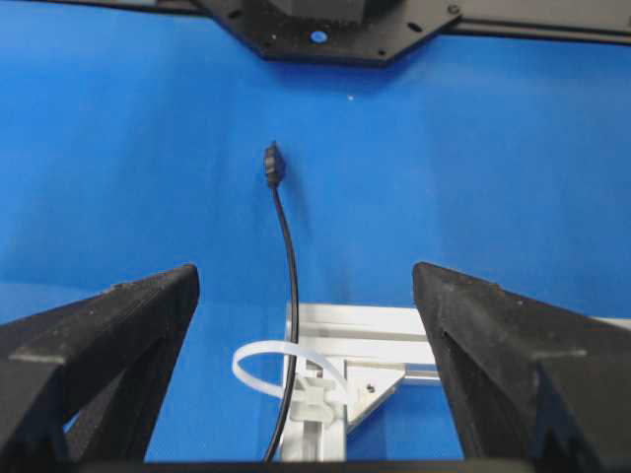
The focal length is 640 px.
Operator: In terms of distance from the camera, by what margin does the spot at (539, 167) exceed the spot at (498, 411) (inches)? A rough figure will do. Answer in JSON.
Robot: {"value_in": 11}
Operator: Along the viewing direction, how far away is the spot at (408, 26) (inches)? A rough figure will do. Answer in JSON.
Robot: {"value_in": 18}
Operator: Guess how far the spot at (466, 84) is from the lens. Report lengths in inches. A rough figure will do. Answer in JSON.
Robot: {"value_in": 17}
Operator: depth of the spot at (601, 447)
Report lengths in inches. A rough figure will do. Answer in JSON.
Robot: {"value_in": 3}
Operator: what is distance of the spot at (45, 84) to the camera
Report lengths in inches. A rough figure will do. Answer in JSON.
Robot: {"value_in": 16}
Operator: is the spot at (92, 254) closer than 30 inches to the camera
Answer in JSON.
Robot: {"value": true}
